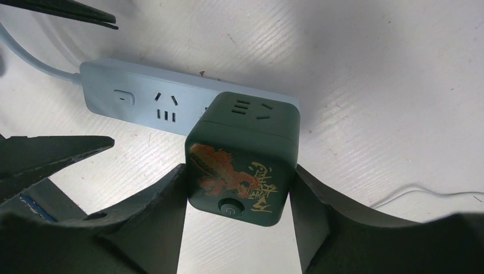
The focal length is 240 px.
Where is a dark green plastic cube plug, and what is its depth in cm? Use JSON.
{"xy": [242, 139], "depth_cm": 11.4}
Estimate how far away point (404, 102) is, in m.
0.179
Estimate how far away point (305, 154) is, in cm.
21.0
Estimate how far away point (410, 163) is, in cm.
19.5
